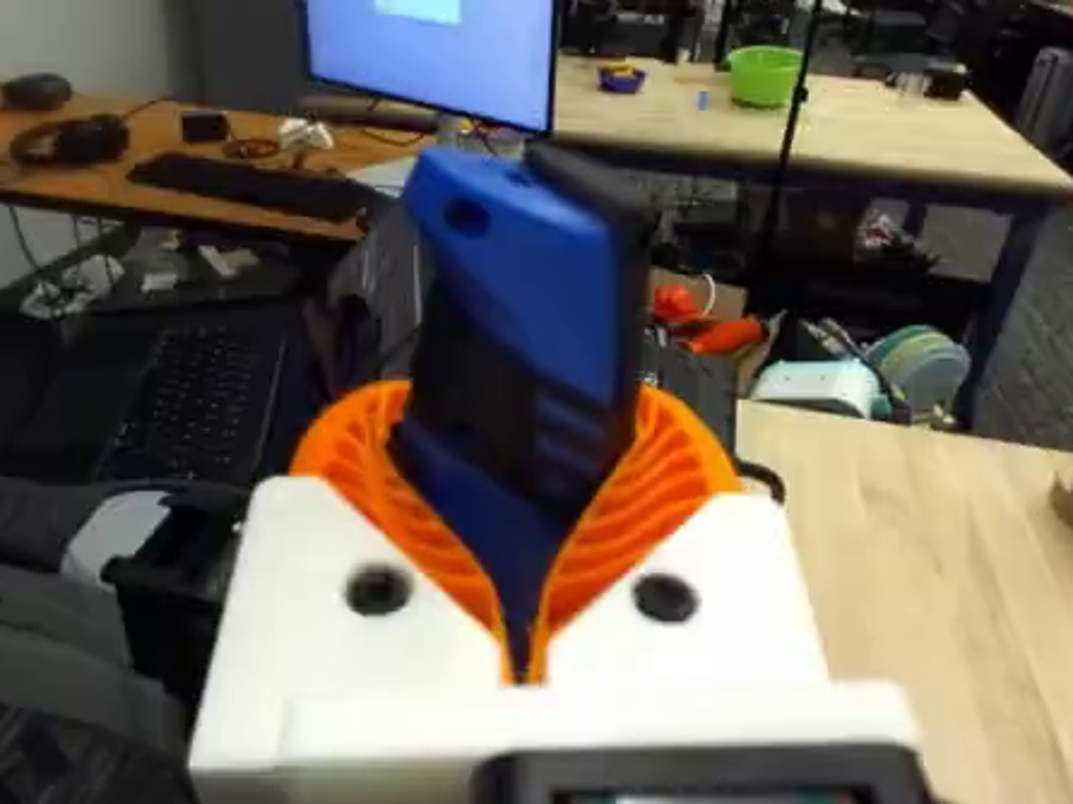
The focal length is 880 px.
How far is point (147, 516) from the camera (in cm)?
41.1
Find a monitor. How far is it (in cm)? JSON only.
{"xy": [429, 10], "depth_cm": 166.7}
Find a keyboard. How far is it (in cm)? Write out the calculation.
Location: (323, 198)
Opposite edges: (137, 166), (369, 205)
Size in the image = sqrt((369 - 137)^2 + (205 - 166)^2) = 235 px
True size ≈ 50.0 cm
Distance from the camera = focal length * true size / size in the image = 880 * 50.0 / 235 = 187.2 cm
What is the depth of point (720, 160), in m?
2.283
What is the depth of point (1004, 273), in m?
2.286
